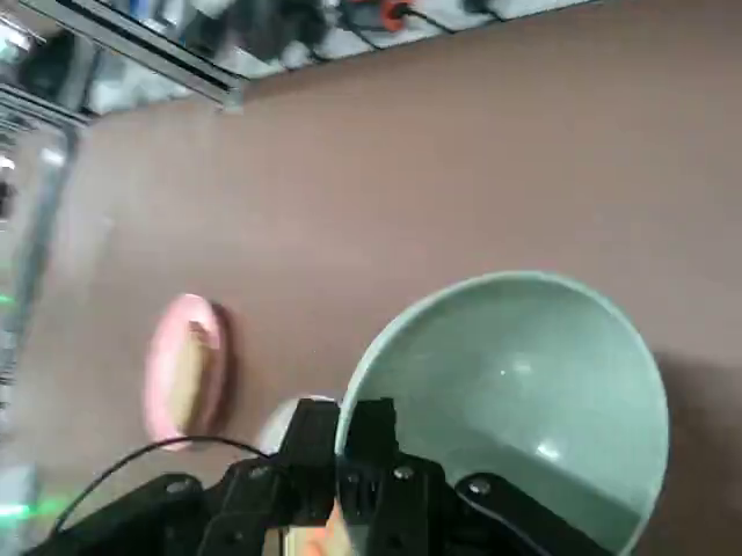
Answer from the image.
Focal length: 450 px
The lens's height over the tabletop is 273 mm.
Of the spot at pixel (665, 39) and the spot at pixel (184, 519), the spot at pixel (184, 519) is higher.
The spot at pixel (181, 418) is 38 mm above the tabletop.
